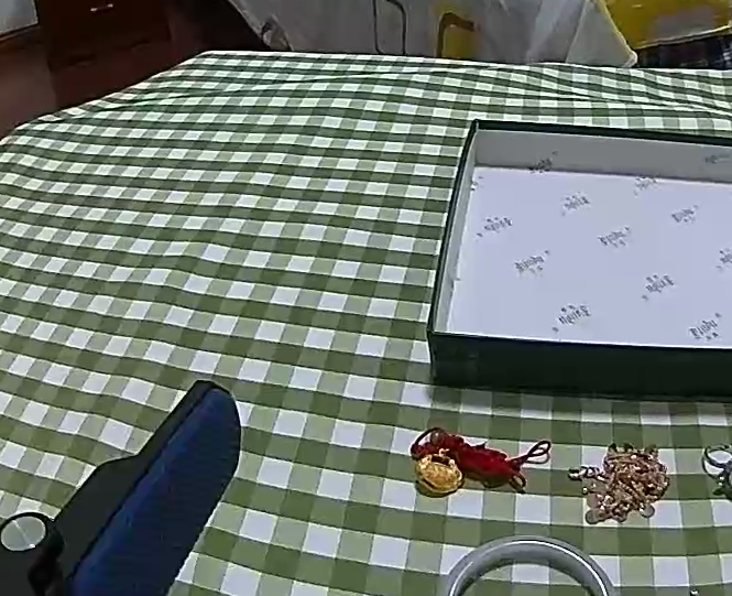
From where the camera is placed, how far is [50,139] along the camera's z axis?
1.835 feet

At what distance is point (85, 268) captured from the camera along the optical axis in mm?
425

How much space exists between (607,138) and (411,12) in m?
0.552

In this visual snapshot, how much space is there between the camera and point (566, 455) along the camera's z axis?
0.294 meters

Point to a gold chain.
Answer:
[629,481]

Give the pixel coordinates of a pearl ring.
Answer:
(731, 468)

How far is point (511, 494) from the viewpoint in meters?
0.284

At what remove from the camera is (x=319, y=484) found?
11.69 inches

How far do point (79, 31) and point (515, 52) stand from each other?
5.726 feet

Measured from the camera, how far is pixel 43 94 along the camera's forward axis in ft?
6.195

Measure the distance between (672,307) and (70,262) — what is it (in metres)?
0.380

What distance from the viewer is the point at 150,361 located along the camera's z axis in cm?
35.9

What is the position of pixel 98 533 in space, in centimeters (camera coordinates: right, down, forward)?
(-3.7, 3.2, 8.2)

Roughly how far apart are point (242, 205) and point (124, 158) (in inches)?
5.52

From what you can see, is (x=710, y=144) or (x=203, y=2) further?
(x=203, y=2)

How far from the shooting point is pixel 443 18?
2.732ft

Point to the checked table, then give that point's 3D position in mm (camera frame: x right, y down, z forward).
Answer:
(192,259), at (-110, -21, 419)

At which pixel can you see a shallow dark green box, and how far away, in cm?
(725, 371), 28.8 cm

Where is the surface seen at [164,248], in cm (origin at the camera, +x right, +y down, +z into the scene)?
(-13.3, -2.9, 43.2)

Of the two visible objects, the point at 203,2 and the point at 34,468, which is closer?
the point at 34,468

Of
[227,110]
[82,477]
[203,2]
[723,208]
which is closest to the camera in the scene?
[82,477]
